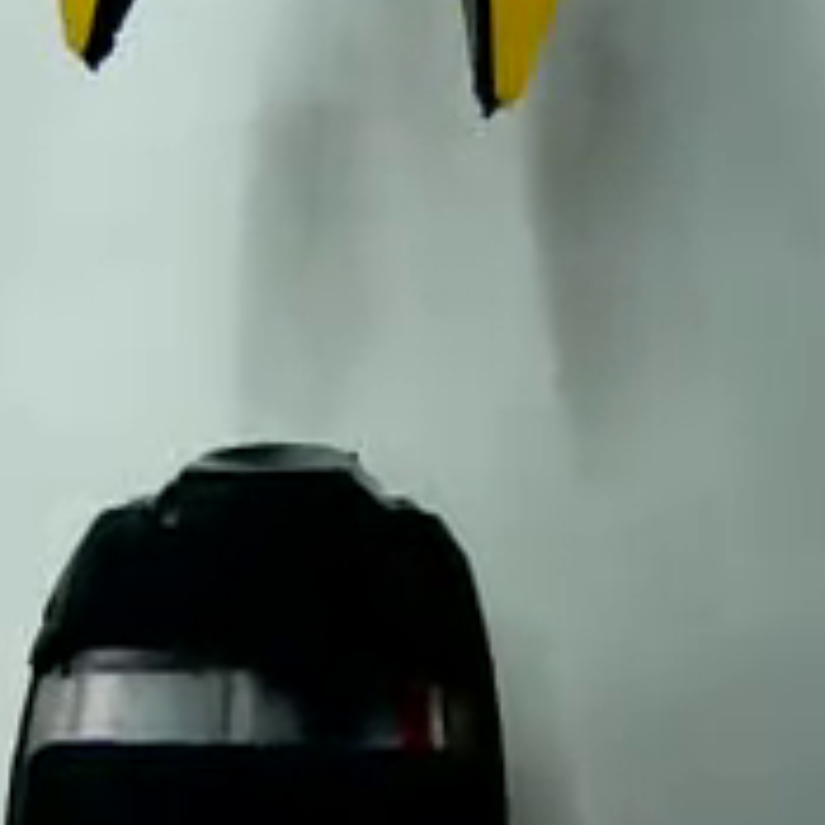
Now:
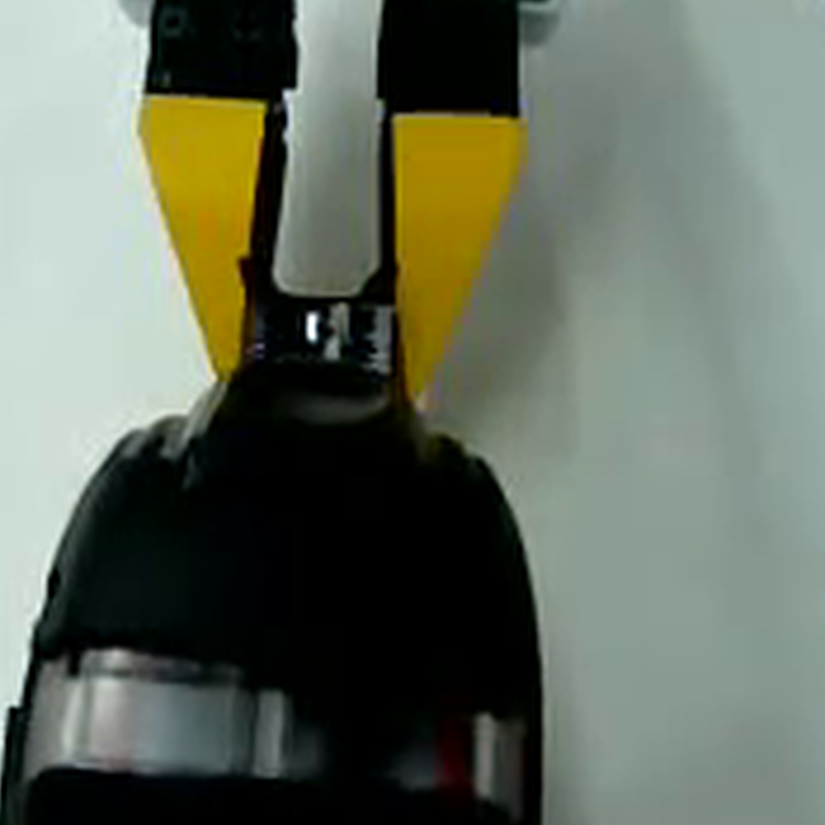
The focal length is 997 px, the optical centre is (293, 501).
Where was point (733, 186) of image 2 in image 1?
[742, 146]
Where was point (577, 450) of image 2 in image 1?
[591, 449]
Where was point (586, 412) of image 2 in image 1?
[599, 406]
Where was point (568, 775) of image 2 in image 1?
[591, 801]
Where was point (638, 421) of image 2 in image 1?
[654, 414]
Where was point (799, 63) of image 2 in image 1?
[804, 8]
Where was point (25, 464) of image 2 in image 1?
[12, 496]
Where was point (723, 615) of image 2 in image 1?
[748, 620]
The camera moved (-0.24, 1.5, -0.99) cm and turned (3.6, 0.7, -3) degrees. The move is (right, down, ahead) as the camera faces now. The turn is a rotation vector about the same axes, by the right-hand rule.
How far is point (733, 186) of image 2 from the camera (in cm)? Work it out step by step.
In image 1: (742, 146)
Lens distortion: too large to triangulate
Depth by eye ≈ 23.9 cm
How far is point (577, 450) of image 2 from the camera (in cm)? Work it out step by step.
In image 1: (591, 449)
Lens distortion: too large to triangulate
Depth by eye ≈ 19.4 cm
